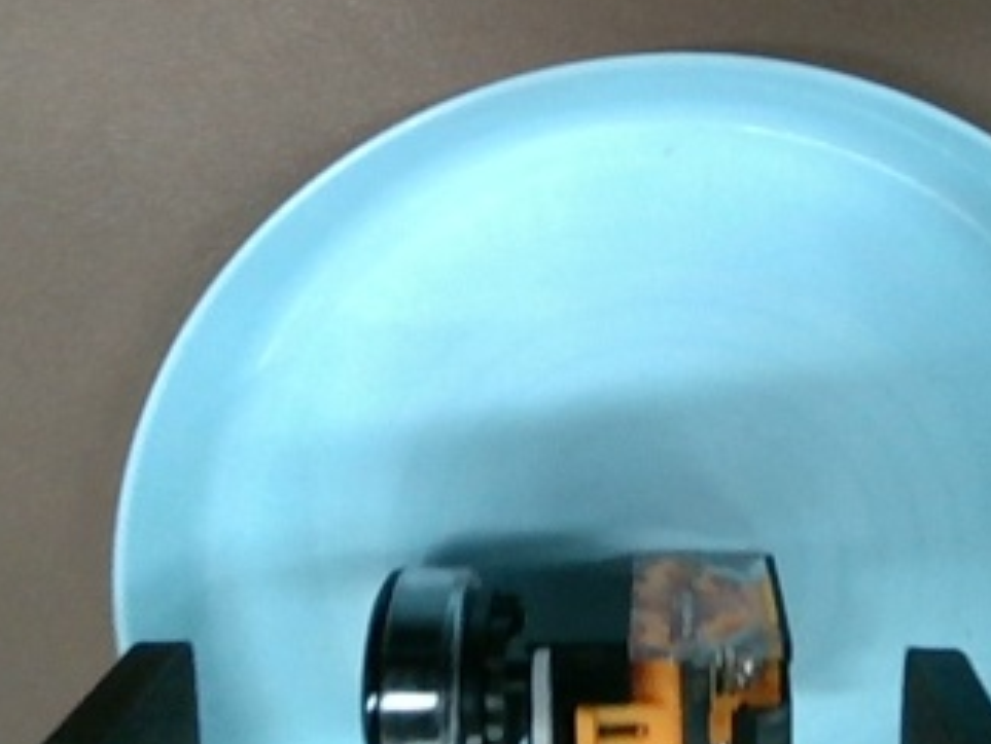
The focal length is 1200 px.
Please indicate whether the robot's gripper is to the left or right of the light blue plate at (677, 282) in the image.
(A) left (B) right
A
Is the gap between the gripper fingertips and the orange switch at (588, 696) at most 0.04m, measured in a straight line?
(A) Yes (B) No
A
Which direction on screen, down or up, brings the light blue plate at (677, 282) to the orange switch at (588, 696)?
(A) down (B) up
A
